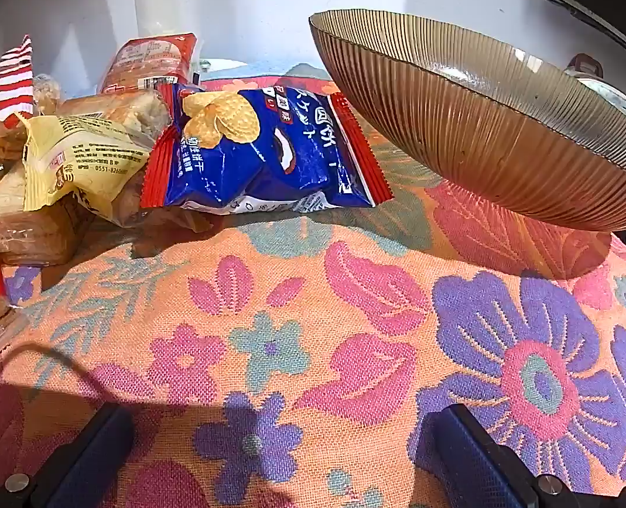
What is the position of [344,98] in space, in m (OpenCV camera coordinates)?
(0.019, -0.089, 0.192)

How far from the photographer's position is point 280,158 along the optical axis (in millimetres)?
145

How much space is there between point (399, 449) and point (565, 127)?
0.324m

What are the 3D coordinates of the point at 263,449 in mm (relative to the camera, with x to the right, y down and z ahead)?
(-14, 58, 95)

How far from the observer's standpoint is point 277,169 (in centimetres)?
14.3

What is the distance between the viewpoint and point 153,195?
0.122 m

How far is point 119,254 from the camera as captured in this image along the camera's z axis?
0.146m

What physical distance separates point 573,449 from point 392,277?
10.3cm

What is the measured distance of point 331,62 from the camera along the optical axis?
170mm

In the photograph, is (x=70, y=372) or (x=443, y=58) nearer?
(x=70, y=372)

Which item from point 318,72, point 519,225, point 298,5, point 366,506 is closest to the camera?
point 366,506

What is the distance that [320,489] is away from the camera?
0.288 feet

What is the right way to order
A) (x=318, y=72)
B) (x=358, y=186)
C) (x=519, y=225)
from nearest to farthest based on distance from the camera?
(x=358, y=186) < (x=519, y=225) < (x=318, y=72)

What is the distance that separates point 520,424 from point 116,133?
197mm

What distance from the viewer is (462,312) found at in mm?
133

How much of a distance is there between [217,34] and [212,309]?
1.157 feet

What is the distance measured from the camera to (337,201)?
0.155 m

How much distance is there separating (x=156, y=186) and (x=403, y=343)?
107mm

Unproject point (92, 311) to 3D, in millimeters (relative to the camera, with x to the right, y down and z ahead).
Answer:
(-88, 21, 124)

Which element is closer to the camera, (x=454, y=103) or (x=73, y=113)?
(x=454, y=103)

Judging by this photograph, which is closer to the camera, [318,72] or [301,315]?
[301,315]

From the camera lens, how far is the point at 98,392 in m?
0.101

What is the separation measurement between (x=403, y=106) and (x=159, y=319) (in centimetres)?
13.2
